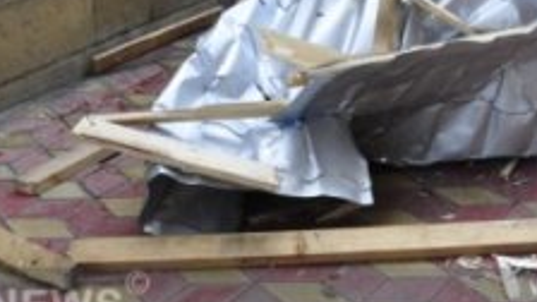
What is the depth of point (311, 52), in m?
3.988
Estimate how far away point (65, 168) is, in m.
4.000
